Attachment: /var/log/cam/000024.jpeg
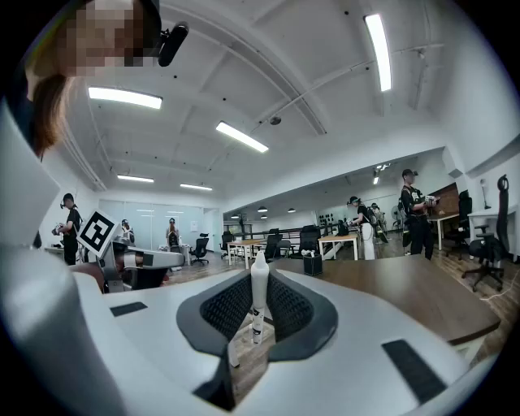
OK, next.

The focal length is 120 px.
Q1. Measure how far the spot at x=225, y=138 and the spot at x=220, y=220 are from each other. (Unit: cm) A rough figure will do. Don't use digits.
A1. three hundred eighty-one centimetres

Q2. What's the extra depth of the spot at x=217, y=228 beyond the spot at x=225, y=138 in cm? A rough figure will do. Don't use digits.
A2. two hundred sixty-nine centimetres

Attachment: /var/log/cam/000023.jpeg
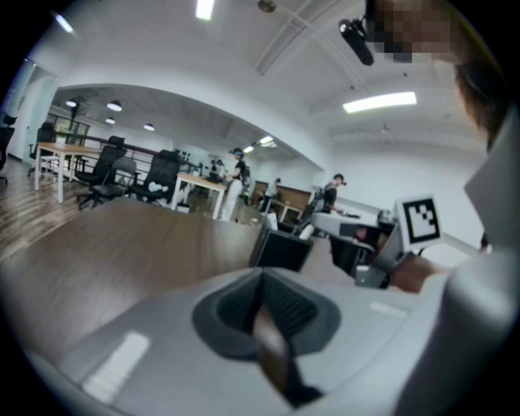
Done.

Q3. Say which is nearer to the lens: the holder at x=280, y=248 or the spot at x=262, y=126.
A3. the holder at x=280, y=248

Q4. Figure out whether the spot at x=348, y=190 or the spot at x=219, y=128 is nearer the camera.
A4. the spot at x=348, y=190

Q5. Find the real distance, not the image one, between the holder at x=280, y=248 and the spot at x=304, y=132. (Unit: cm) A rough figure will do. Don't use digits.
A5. three hundred twenty-five centimetres

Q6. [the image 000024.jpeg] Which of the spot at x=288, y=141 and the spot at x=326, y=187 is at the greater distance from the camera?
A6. the spot at x=326, y=187

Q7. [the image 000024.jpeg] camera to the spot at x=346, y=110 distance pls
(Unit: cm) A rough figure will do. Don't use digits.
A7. two hundred centimetres

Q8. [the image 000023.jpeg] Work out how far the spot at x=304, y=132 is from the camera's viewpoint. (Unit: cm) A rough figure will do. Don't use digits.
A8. two hundred sixty-three centimetres

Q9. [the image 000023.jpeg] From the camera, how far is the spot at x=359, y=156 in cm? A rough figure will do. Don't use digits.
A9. two hundred fifty-six centimetres

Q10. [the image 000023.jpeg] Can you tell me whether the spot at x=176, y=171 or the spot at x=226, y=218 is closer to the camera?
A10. the spot at x=176, y=171

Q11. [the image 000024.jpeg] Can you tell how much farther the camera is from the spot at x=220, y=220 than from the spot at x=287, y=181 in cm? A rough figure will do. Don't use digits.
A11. two hundred twenty-eight centimetres

